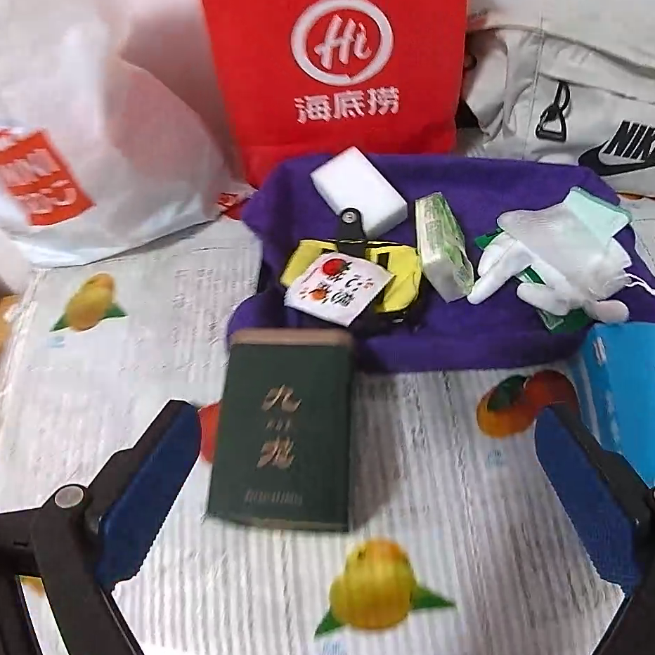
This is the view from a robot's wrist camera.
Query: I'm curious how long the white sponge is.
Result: 3.4 in
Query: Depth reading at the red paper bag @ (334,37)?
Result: 12.8 in
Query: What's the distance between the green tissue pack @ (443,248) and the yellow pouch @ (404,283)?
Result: 1.5 in
